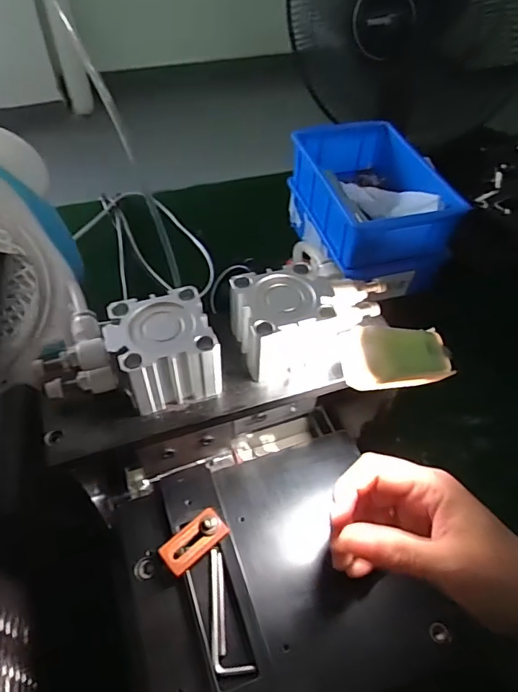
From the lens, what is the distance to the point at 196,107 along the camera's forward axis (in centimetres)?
233.8

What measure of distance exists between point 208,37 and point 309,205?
1.966 m

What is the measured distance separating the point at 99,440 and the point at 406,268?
0.453 meters

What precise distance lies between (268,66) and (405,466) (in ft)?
6.856

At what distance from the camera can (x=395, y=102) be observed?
98.6 cm

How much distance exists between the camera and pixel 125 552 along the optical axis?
0.968 feet

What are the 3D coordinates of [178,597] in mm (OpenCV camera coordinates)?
(-47, 147, 279)

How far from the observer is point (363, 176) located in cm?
65.1

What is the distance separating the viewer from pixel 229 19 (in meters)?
2.028

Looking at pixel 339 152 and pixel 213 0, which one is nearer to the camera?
pixel 339 152

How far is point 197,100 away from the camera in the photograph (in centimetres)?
232.2

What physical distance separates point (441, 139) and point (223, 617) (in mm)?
936

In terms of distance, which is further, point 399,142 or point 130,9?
point 130,9

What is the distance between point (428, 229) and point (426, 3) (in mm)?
611

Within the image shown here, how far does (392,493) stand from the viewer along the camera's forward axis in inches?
10.52

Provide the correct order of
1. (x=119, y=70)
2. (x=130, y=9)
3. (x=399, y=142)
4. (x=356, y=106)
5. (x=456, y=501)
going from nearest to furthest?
(x=456, y=501)
(x=399, y=142)
(x=356, y=106)
(x=130, y=9)
(x=119, y=70)

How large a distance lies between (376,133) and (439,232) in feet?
0.656

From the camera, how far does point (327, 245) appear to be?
56.8cm

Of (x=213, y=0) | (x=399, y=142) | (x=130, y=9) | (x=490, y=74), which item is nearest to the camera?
(x=399, y=142)

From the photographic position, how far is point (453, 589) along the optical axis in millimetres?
236

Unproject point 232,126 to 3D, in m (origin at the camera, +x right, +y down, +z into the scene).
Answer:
(-0.124, -1.031, 2.248)

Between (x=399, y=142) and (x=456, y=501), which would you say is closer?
(x=456, y=501)

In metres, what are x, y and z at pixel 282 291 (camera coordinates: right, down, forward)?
(0.012, -0.029, 0.253)
